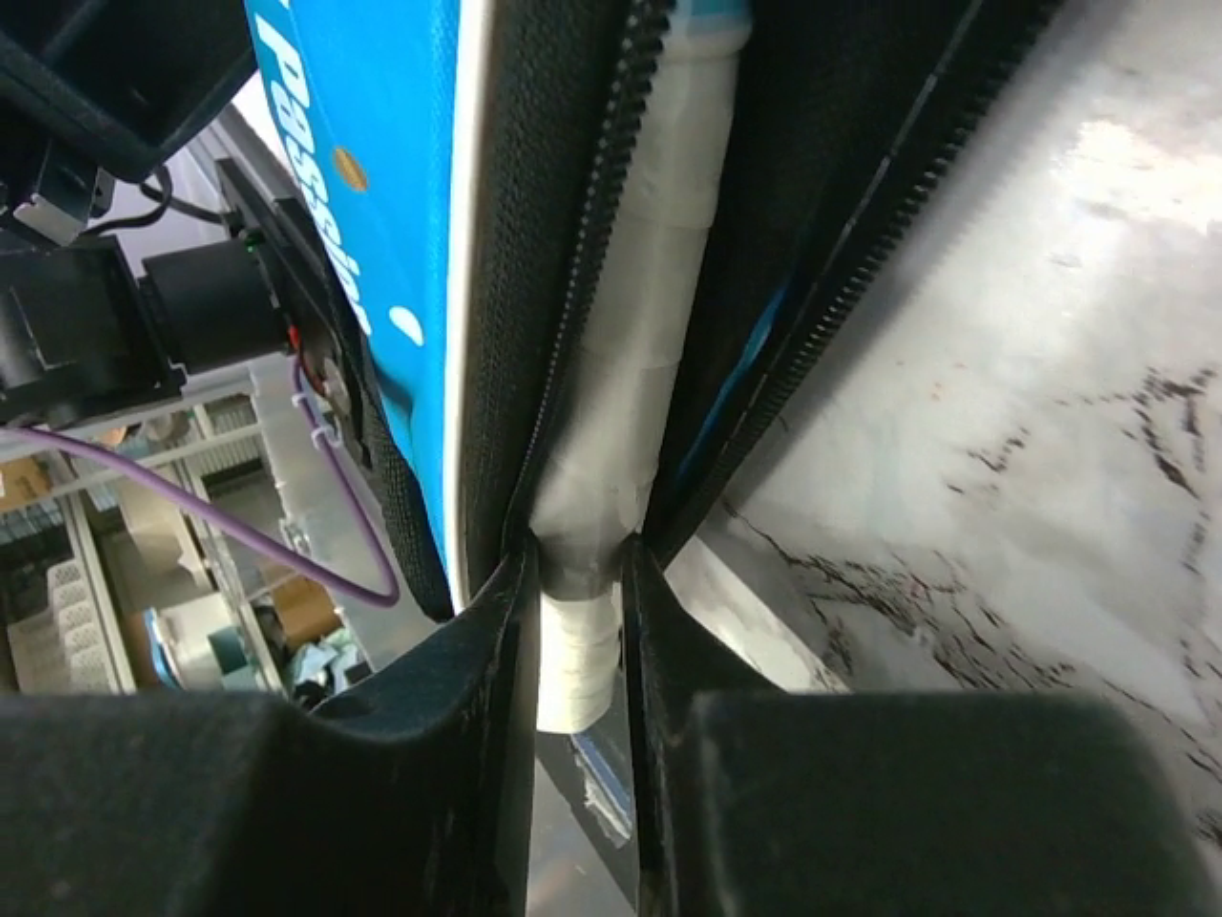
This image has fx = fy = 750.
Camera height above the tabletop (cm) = 8
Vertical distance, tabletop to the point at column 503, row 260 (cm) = 4
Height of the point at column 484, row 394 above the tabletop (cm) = 4
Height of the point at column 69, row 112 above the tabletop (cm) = 7
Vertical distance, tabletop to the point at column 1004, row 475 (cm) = 0
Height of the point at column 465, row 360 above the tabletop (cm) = 4
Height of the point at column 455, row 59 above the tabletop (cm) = 4
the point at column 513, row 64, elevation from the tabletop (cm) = 4
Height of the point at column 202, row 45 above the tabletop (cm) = 5
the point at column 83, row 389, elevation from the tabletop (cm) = 10
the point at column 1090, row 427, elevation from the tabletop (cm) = 0
